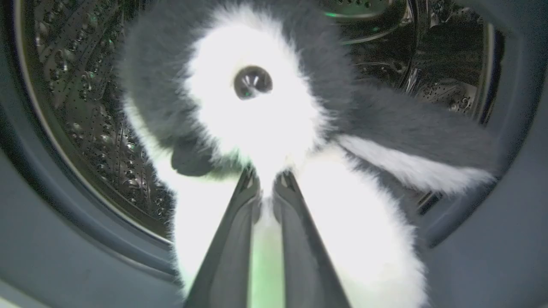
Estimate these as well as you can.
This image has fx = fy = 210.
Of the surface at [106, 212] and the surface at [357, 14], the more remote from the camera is the surface at [357, 14].
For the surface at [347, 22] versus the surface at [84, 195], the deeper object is the surface at [347, 22].
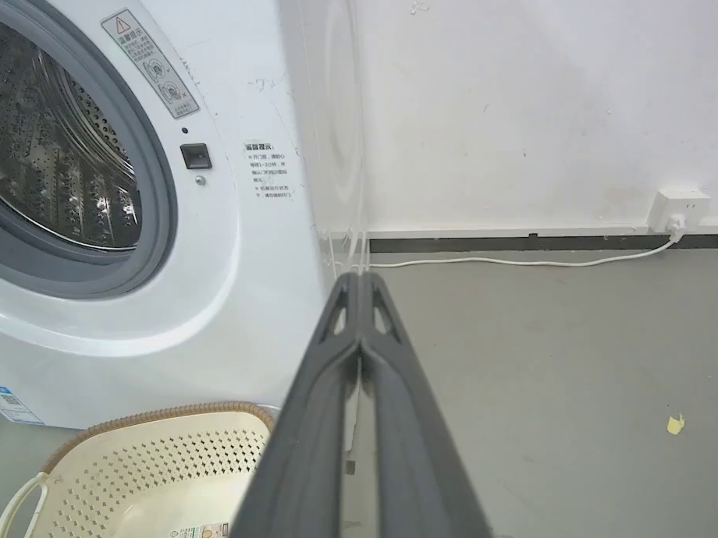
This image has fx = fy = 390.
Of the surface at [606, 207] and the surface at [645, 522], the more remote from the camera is the surface at [606, 207].
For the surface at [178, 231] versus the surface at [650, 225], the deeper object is the surface at [650, 225].
